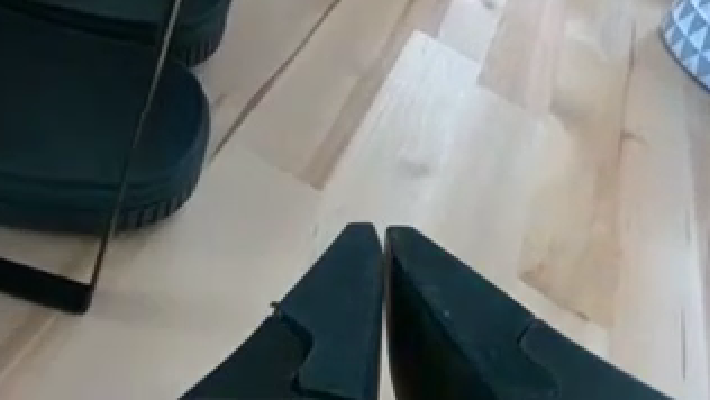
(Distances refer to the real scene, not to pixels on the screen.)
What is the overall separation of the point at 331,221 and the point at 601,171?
19.4cm

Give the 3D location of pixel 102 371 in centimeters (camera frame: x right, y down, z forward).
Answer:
(-7.8, 5.3, 22.6)

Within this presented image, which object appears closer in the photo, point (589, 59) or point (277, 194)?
point (277, 194)

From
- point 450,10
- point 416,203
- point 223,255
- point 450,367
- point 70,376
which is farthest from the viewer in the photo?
point 450,10

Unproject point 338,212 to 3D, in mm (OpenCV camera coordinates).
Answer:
(-8, 5, 312)

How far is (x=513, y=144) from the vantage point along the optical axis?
0.40 meters

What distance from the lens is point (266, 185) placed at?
0.30 meters

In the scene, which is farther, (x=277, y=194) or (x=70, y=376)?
(x=277, y=194)

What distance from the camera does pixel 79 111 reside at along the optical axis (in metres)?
0.26

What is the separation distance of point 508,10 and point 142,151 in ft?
1.11

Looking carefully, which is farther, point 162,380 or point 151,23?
point 151,23

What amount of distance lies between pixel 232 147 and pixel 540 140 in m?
0.19

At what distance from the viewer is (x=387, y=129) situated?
363mm

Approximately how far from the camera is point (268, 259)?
280 mm

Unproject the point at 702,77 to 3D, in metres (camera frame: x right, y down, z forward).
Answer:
(0.260, -0.093, 0.553)

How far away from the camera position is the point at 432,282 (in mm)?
85

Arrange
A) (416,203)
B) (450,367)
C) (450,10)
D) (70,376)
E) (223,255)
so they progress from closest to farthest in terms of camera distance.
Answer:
(450,367)
(70,376)
(223,255)
(416,203)
(450,10)

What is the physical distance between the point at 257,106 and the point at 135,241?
9.8cm

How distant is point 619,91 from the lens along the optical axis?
0.50 meters

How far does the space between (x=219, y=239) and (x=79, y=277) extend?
0.05 meters

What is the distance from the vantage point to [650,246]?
0.40 m

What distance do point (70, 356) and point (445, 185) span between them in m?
0.19

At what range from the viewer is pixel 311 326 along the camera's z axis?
7.2 centimetres
